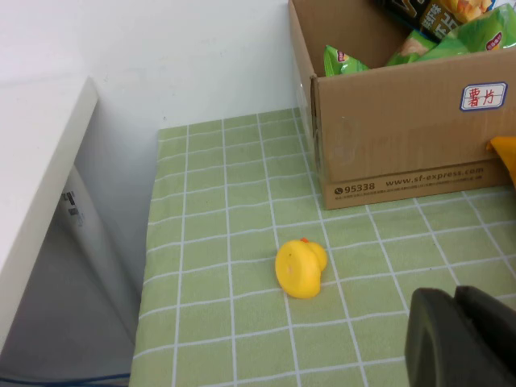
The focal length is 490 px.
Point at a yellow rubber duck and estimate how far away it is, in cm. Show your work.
Pixel: (301, 260)
Endpoints: (292, 295), (307, 240)
Apparent size = √((307 − 292)² + (295 − 240)²) = 57 px
Actual size ≈ 5.0 cm
Distance = focal length × actual size / apparent size = 490 × 5.0 / 57 = 43.0 cm
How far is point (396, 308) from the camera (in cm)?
40.0
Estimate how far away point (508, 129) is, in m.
0.44
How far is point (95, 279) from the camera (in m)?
0.77
